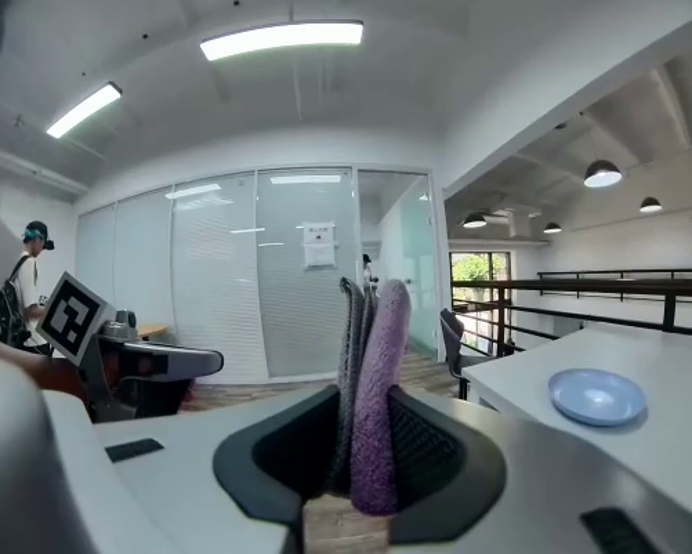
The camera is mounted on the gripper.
Q: what is distance of the surface at [415, 247] to the camera
Options: 9.45 m | 2.87 m | 17.16 m | 5.21 m
A: 2.87 m
Q: How far away from the viewer does the surface at [283, 242] sit?
Options: 2.26 m | 4.22 m
A: 2.26 m
Q: Please compute the straight-line distance between the surface at [283, 242] and the surface at [188, 319].
Options: 0.44 m | 2.68 m | 0.80 m | 1.46 m
A: 1.46 m
Q: closer to camera: the surface at [488, 111] or the surface at [218, 138]?
Options: the surface at [218, 138] | the surface at [488, 111]
A: the surface at [488, 111]
Q: How far does the surface at [275, 362] lie from the point of view of this shot?
Options: 2.23 m | 1.42 m
A: 2.23 m
